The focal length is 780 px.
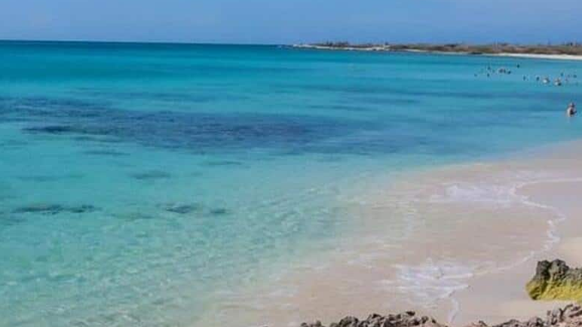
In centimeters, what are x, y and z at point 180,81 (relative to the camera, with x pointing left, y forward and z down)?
(887, 6185, -655)

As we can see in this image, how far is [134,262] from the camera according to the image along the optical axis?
11.2 m

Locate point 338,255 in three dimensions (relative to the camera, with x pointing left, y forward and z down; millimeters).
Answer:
(-697, 11705, 1366)

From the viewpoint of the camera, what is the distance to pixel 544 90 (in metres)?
55.0

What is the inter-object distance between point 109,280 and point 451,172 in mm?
10928

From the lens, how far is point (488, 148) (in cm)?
2416

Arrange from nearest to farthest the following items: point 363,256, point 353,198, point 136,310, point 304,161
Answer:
point 136,310, point 363,256, point 353,198, point 304,161

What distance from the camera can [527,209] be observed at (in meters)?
14.9

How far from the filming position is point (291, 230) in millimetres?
13249

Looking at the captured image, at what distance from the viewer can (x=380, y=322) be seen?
7.78 metres

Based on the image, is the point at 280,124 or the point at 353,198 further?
the point at 280,124

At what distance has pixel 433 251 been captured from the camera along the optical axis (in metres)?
11.9

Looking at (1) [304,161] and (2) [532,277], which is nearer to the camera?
(2) [532,277]

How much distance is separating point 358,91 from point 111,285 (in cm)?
4374

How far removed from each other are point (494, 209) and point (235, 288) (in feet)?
21.5

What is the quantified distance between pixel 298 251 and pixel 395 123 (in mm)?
20426

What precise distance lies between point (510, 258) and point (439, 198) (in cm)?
445

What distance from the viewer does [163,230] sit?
13122 mm

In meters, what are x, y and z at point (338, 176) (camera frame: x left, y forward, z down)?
(-1.11, 18.48, 0.30)

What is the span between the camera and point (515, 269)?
36.0ft

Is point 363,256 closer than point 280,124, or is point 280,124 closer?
point 363,256

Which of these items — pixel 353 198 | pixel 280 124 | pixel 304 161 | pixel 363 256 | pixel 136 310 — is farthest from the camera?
pixel 280 124

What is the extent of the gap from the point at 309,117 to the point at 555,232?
20.8 meters
